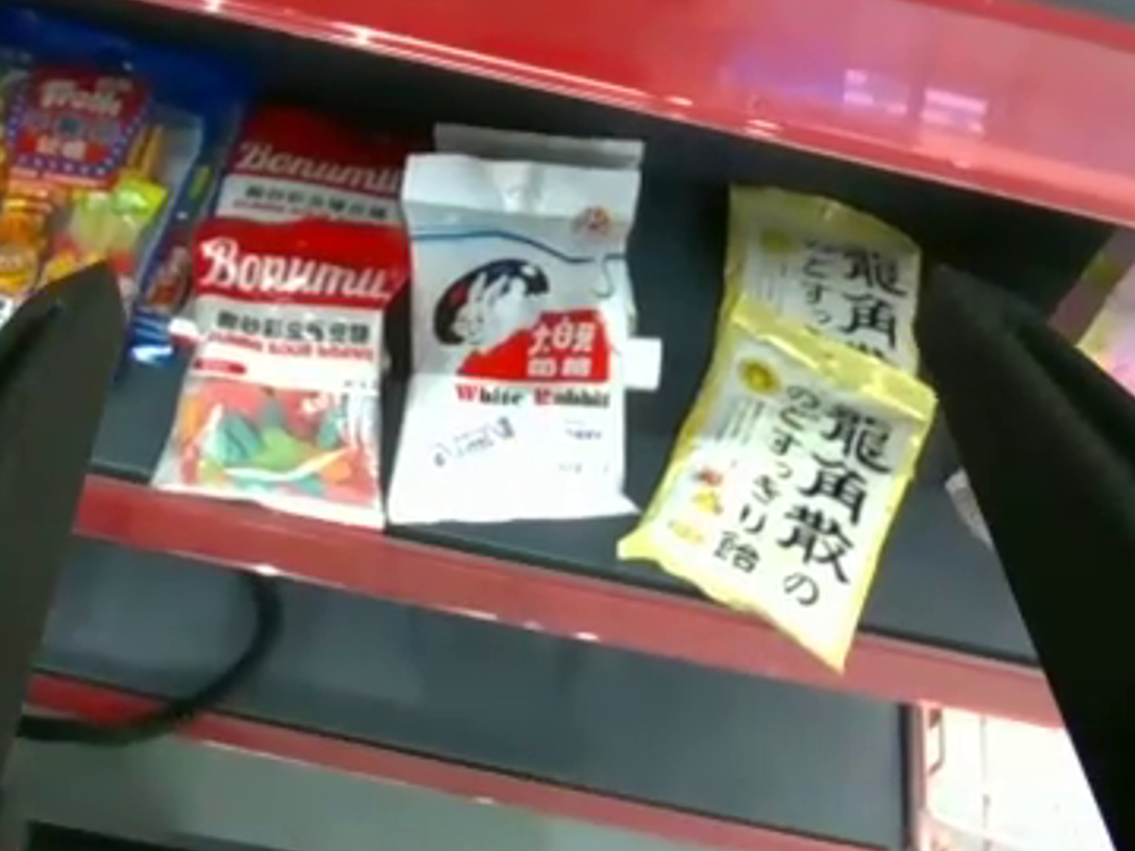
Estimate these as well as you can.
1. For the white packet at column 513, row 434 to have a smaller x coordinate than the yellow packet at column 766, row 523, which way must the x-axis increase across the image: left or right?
right
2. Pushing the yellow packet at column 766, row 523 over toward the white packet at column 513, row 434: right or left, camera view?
left
